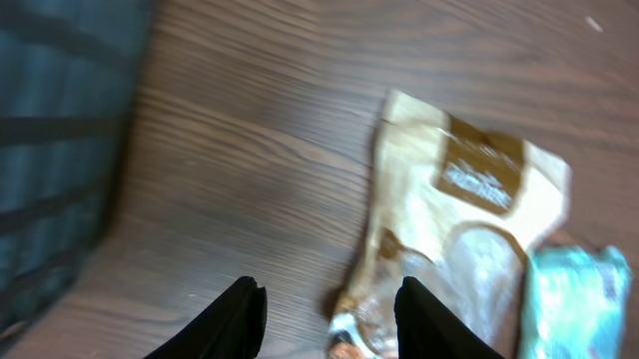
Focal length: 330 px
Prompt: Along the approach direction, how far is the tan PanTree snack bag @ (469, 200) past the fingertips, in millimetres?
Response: about 133 mm

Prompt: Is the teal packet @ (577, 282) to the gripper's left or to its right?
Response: right

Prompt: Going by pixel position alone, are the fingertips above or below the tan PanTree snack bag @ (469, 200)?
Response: below

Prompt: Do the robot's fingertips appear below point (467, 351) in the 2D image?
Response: no

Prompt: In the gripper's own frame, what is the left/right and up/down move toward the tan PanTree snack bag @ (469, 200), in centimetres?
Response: 10.8 cm right, then 4.4 cm down

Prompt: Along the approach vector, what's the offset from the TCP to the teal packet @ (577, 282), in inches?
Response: about 4.8 in

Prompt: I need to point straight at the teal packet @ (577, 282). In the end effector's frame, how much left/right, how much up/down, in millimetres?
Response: 205 mm right, then 113 mm down

